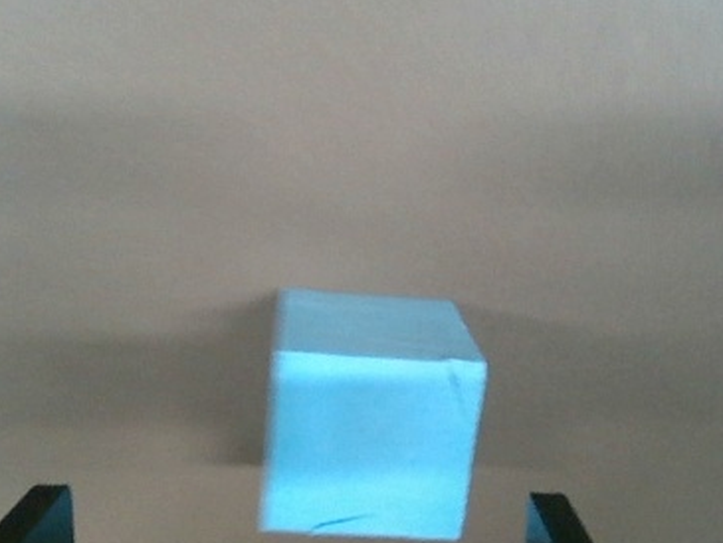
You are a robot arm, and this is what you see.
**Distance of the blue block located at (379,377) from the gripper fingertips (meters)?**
0.052

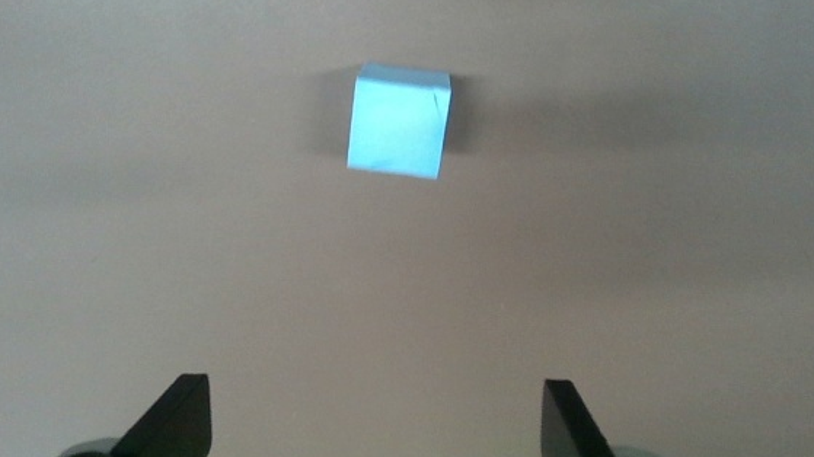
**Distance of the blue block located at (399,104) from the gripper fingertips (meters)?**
0.234

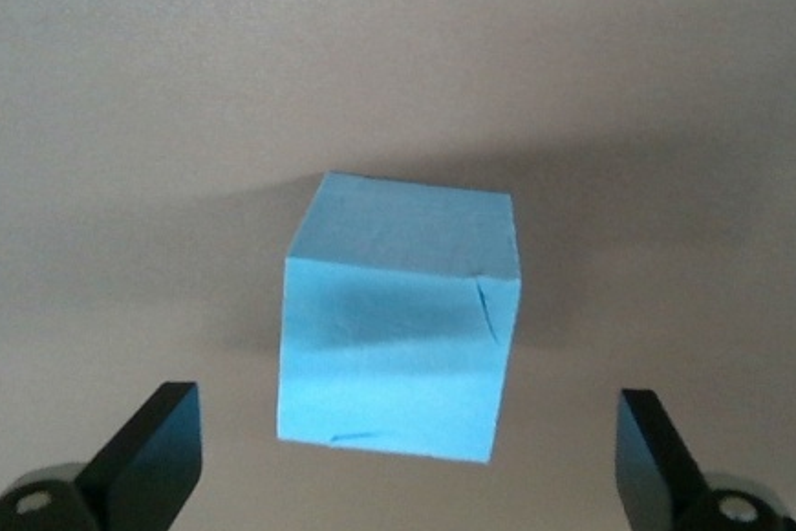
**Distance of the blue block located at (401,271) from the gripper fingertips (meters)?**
0.038

